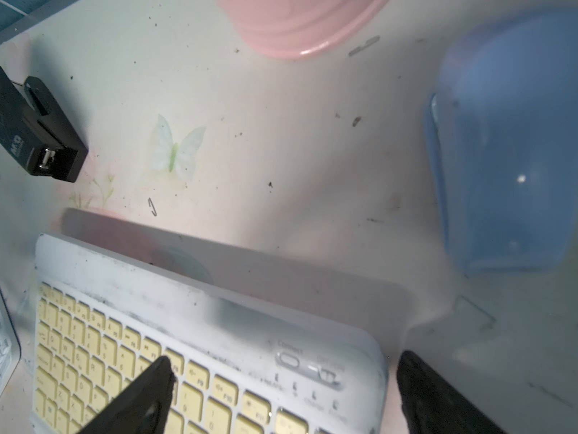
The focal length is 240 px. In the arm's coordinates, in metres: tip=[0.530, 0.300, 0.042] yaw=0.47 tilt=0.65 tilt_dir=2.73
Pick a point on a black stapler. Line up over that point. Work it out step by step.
Black stapler: at (26, 121)
Going straight down, the gripper lands at: (286, 357)
Gap right in the picture ≈ -0.191 m
Gap up in the picture ≈ 0.117 m
Picture right, in the arm's axes = (cos(yaw), sin(yaw)) = (cos(0.47), sin(0.47)) = (0.892, 0.453)
Picture up, in the arm's axes = (-sin(yaw), cos(yaw)) = (-0.453, 0.892)
Move = gap right · picture right + gap up · picture up = -0.191 · (0.892, 0.453) + 0.117 · (-0.453, 0.892) = (-0.223, 0.018) m
New position = tip + move = (0.530, 0.300) + (-0.223, 0.018) = (0.307, 0.318) m
Length of the move = √((-0.223)² + 0.018²) = 0.224 m
Lined up before the move (within 0.02 m)? 0.224 ≥ 0.02, so no
